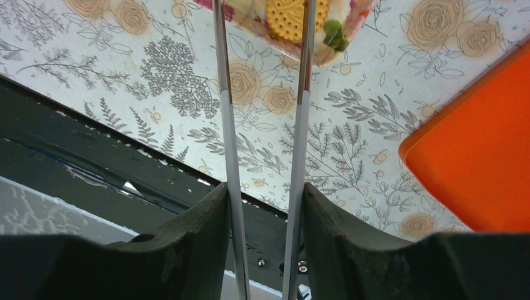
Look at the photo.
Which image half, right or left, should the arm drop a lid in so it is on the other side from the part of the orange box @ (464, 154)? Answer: left
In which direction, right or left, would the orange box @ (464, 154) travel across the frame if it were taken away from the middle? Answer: right
